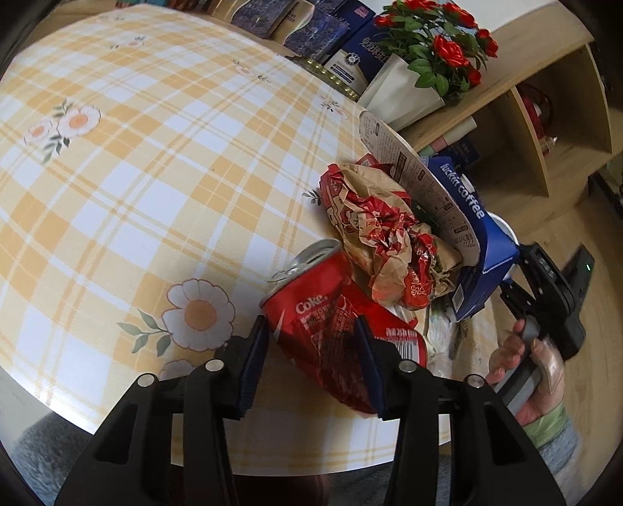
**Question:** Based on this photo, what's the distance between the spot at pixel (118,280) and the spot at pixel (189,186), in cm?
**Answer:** 7.5 centimeters

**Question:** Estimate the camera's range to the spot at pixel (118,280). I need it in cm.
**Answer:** 9.1 centimeters

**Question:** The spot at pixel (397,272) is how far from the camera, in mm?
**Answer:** 139 millimeters

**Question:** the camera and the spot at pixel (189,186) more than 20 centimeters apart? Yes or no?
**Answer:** no

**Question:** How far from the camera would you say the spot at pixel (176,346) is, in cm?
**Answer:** 9.9 centimeters

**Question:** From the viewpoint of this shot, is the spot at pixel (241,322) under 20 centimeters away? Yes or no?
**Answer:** yes

